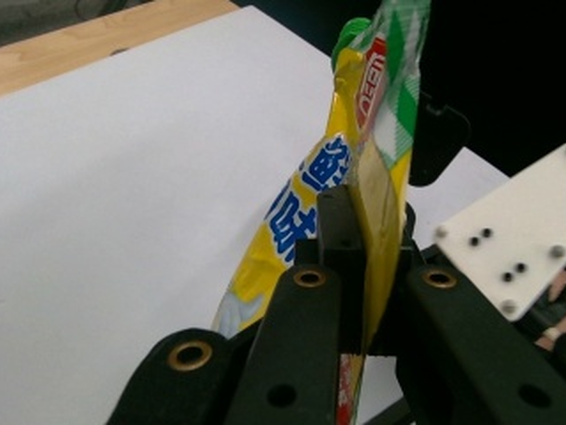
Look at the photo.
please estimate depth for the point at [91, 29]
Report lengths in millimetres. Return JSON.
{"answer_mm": 493}
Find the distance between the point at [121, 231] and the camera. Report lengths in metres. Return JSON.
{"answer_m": 0.323}
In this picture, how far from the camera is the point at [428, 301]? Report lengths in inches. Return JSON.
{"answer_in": 2.6}
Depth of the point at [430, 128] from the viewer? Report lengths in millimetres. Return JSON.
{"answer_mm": 296}
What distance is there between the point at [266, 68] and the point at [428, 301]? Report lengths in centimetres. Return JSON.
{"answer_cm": 50.4}
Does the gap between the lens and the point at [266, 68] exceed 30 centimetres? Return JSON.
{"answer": true}
